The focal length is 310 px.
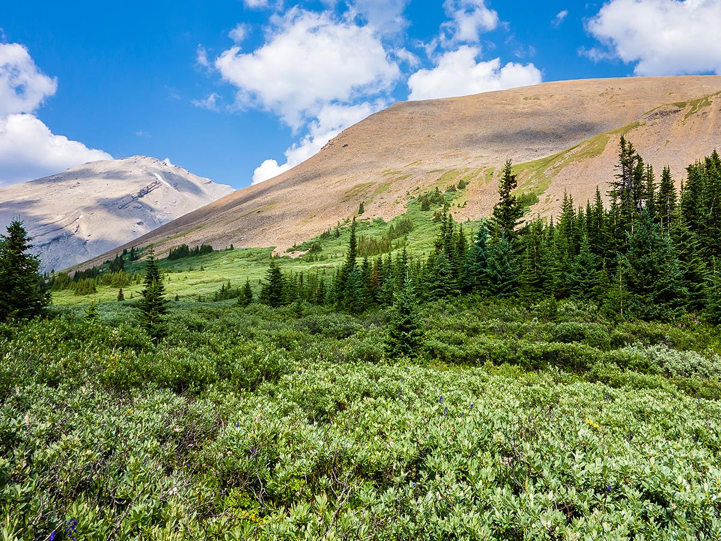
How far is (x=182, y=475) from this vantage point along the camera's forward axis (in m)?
3.83

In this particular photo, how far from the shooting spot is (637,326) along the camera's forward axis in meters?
18.5

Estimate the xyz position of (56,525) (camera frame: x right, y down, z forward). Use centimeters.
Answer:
(-254, 213, 261)

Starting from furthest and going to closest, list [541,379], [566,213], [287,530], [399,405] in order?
1. [566,213]
2. [541,379]
3. [399,405]
4. [287,530]

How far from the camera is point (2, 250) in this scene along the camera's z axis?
17.6m

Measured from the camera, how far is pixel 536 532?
110 inches

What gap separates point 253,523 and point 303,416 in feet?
8.06

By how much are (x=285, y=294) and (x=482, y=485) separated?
144 ft

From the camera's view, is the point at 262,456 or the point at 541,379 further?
the point at 541,379

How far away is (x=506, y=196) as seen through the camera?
3556 cm

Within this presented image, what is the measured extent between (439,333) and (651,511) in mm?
15651

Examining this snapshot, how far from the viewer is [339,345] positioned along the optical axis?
51.3 ft

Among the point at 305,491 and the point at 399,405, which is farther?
the point at 399,405

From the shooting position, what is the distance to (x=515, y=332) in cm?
1888

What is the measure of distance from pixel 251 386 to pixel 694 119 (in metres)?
119

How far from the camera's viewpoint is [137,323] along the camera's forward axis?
17.6 metres

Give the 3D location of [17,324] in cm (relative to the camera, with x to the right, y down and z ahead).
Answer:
(-1195, 189, 1085)

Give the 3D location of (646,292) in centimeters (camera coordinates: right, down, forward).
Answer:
(2055, 157, 2238)

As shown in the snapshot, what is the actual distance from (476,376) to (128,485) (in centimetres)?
862

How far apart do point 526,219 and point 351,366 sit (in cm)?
7473

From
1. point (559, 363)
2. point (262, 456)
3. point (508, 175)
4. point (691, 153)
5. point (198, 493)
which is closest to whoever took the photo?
point (198, 493)

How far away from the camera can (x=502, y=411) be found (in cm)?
579

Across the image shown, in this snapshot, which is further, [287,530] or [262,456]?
[262,456]
